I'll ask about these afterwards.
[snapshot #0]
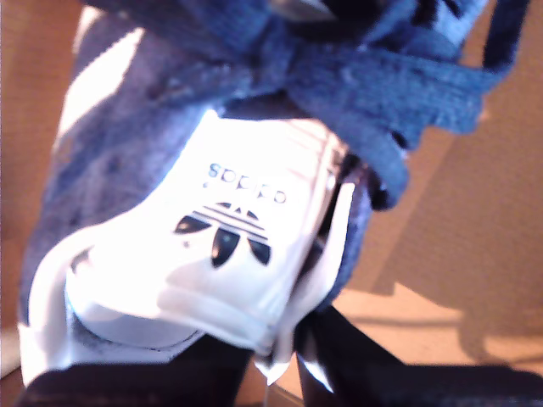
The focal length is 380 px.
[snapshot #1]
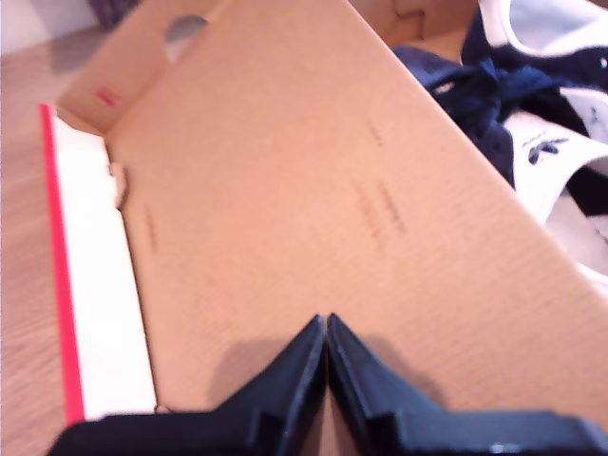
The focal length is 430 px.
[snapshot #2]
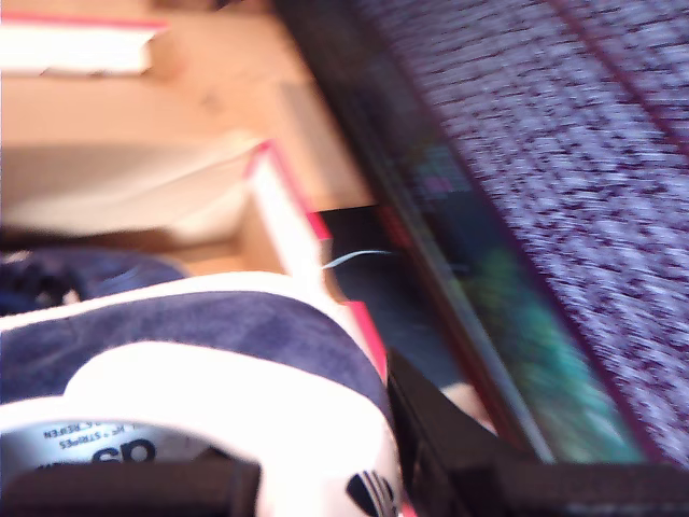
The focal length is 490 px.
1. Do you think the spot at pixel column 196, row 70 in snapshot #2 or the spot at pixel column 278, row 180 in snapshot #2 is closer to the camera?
The spot at pixel column 278, row 180 in snapshot #2.
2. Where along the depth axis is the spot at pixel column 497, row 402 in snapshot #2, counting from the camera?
26.4 centimeters.
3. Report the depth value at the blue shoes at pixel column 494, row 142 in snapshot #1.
21.8 centimeters.
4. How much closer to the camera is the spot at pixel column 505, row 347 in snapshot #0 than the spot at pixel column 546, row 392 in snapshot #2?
8.3 centimeters.
